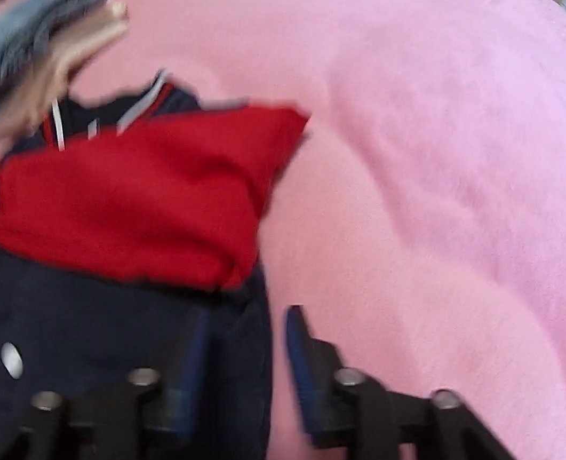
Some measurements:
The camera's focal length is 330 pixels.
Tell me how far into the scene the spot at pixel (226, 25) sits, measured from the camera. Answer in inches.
about 11.9 inches
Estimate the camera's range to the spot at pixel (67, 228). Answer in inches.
about 6.7 inches
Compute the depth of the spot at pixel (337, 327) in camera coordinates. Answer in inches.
about 5.5 inches
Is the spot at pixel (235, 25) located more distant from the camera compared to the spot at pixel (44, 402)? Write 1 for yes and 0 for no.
1
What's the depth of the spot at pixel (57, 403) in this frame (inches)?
about 2.3 inches
